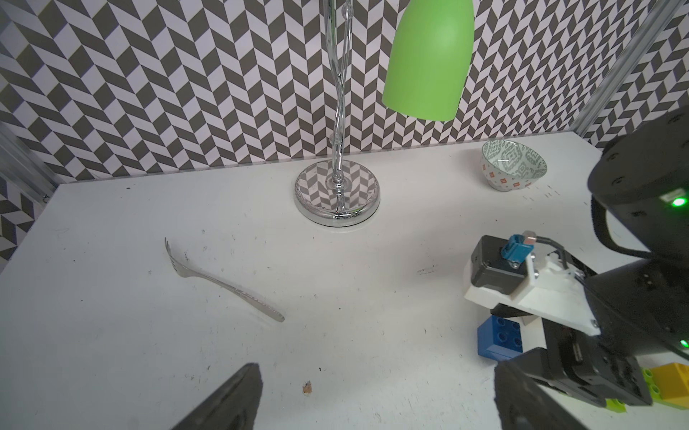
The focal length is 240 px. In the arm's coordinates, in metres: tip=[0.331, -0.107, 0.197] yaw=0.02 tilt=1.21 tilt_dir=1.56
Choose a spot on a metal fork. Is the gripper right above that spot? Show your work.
Metal fork: pixel (224, 282)
Spot straight below the gripper: (347, 421)
Gap right in the image ≈ -0.157 m
Gap up in the image ≈ 0.127 m
Image right, in the arm's axes = (cos(yaw), sin(yaw)) = (cos(0.02), sin(0.02)) = (1.000, 0.020)
Image up, in the arm's axes = (-sin(yaw), cos(yaw)) = (-0.020, 1.000)
Move = gap right × image right + gap up × image up = -0.157 × (1.000, 0.020) + 0.127 × (-0.020, 1.000) = (-0.160, 0.124) m
Target = tip + move = (0.331, -0.107) + (-0.160, 0.124) = (0.171, 0.017) m
Distance to move = √((-0.160)² + 0.124²) = 0.202 m
Lined up (within 0.02 m)? 0.202 ≥ 0.02, so no
